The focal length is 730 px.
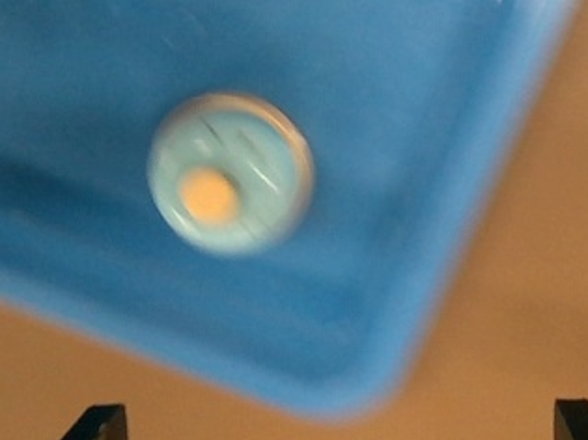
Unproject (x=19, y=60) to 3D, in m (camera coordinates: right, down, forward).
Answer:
(-0.116, -0.069, 0.320)

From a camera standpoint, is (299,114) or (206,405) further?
(206,405)

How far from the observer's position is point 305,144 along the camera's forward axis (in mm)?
307

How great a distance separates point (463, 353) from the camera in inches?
13.00

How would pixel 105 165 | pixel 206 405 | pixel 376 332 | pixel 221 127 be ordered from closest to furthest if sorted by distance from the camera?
pixel 221 127, pixel 376 332, pixel 105 165, pixel 206 405

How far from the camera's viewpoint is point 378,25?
0.940ft

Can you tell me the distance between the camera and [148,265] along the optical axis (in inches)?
13.39

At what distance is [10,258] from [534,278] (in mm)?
228

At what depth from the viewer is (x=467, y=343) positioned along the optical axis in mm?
329

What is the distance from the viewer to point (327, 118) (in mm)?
303

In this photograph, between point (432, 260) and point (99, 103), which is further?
point (99, 103)

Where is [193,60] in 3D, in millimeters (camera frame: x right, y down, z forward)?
(-42, -67, 306)

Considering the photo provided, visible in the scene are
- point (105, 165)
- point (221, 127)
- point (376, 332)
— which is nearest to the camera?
point (221, 127)

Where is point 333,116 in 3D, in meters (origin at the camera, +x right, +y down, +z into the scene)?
(0.017, -0.044, 0.303)

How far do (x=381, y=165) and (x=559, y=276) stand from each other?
0.306ft

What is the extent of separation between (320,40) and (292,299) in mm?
117

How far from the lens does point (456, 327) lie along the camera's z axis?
327mm

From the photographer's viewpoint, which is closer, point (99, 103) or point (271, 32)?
point (271, 32)

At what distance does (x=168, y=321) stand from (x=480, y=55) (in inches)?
6.86

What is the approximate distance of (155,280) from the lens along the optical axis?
0.339 metres

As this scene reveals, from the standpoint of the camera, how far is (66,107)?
323 mm

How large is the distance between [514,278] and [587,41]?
10.8 centimetres

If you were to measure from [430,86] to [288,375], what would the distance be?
5.41 inches
